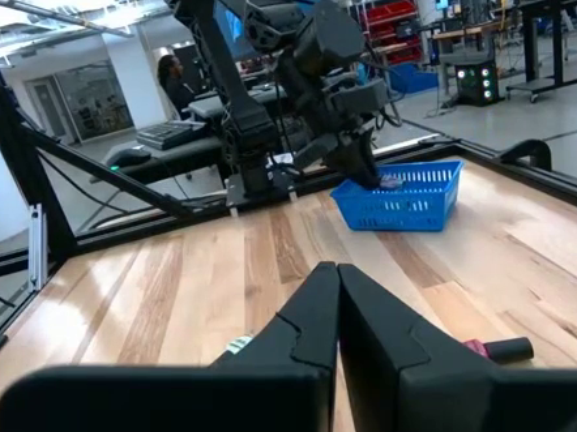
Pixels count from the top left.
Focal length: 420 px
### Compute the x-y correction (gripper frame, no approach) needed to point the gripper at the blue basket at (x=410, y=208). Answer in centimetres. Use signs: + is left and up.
(-12.6, -12.7)

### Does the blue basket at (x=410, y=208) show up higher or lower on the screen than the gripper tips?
higher

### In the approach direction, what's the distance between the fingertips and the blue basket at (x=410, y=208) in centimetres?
38.9

